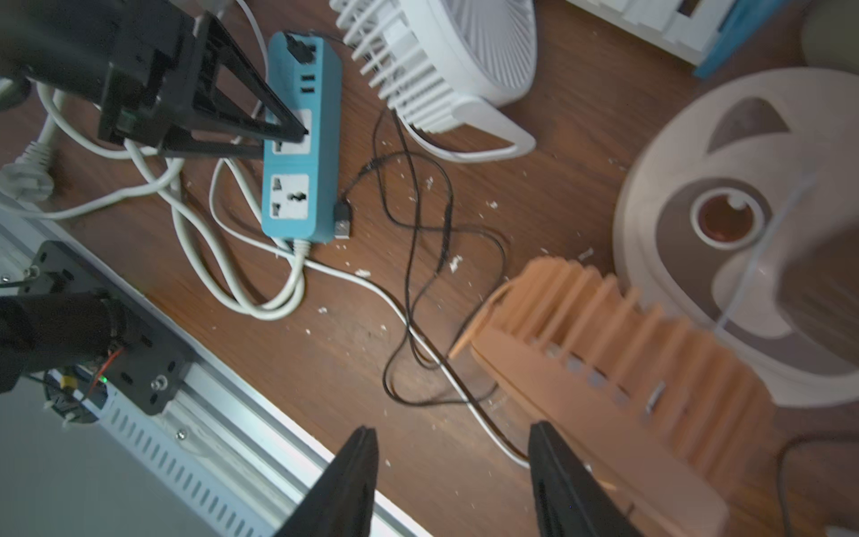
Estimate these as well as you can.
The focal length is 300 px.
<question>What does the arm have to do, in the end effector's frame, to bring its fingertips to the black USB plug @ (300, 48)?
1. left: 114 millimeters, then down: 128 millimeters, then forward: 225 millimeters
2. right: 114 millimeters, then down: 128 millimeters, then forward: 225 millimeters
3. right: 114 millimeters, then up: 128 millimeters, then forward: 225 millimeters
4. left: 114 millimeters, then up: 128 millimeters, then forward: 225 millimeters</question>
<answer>4</answer>
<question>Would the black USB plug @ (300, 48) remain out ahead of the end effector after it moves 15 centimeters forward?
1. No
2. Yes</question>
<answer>2</answer>
